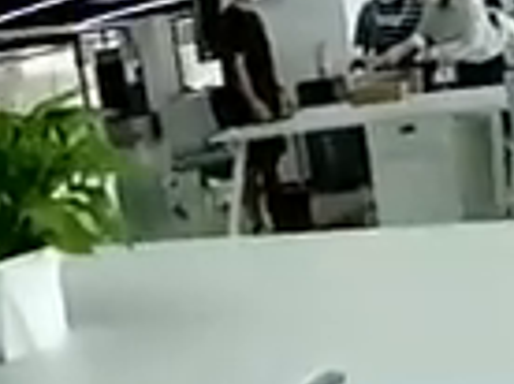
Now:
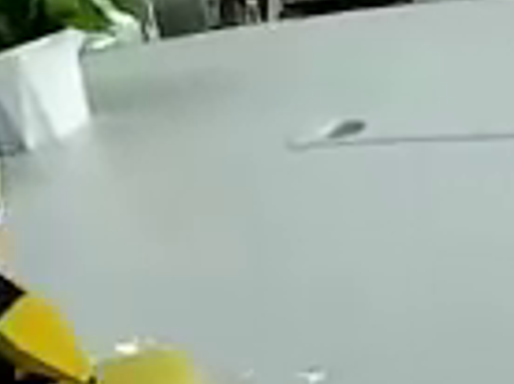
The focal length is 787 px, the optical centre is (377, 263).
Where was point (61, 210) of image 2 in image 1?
out of view
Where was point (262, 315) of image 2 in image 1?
out of view
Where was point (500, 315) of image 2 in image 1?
out of view
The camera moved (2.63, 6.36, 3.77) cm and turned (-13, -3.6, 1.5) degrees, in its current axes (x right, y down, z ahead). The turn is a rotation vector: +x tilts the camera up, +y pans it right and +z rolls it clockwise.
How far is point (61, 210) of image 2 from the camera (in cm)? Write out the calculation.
In image 1: out of view, so can't triangulate
Depth ≈ 66.9 cm
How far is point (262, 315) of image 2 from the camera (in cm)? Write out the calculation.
In image 1: out of view, so can't triangulate
Depth ≈ 43.6 cm
